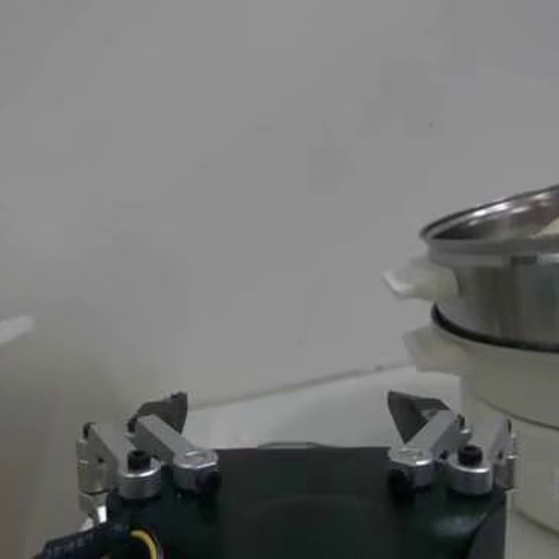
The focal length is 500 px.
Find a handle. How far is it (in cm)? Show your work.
Pixel: (421, 280)
Edge pixels: (385, 279), (456, 279)
Apparent size = 456 - 385 = 71 px
Actual size: about 5.5 cm
Distance from the camera = focal length * actual size / apparent size = 500 * 5.5 / 71 = 38.7 cm
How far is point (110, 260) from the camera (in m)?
0.745
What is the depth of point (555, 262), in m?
0.279
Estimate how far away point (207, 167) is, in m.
0.707
